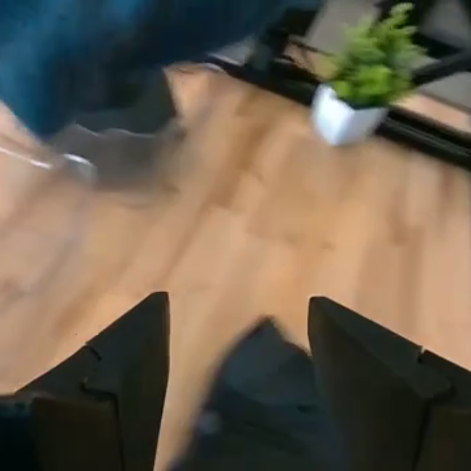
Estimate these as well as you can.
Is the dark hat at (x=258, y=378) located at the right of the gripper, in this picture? Yes.
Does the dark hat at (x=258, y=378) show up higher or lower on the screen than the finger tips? Lower.
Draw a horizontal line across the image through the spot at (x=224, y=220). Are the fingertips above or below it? Below.
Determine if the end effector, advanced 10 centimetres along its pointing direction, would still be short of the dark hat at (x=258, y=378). Yes.
